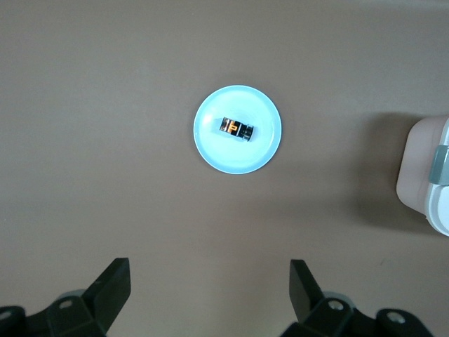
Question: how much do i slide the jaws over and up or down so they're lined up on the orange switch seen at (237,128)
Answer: 3 cm right and 11 cm up, roughly.

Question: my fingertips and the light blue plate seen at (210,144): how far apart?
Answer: 45 cm away.

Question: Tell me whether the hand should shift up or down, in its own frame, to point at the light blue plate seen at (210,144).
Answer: Go up.

